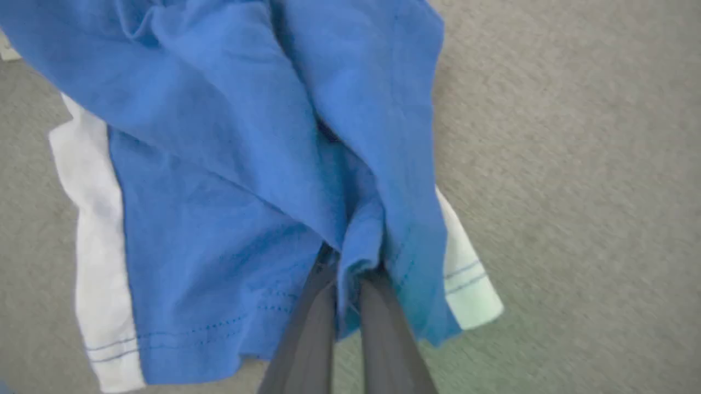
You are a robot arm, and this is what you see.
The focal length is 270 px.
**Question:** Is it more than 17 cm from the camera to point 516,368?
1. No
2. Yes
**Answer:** 1. No

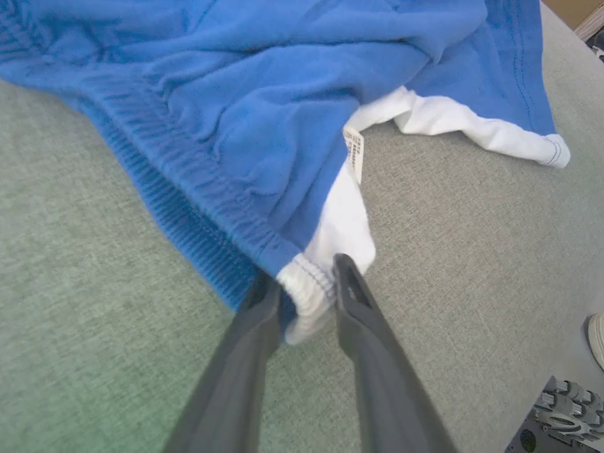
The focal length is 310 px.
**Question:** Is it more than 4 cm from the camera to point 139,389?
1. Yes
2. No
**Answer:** 1. Yes

